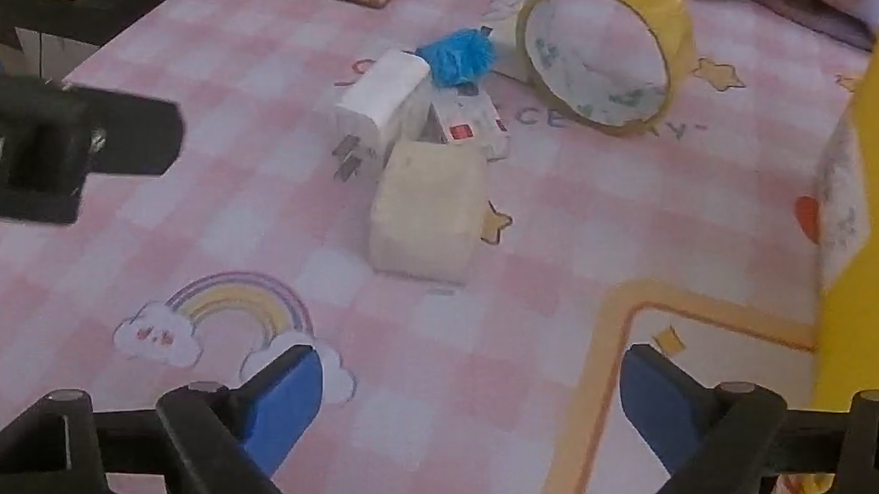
Is a leftward move in the image the correct choice for getting from the white block at (429, 209) to the yellow tape roll?
no

Which direction, left or right, must x grow across the image so that the white block at (429, 209) gets a larger x than the yellow tape roll?
left

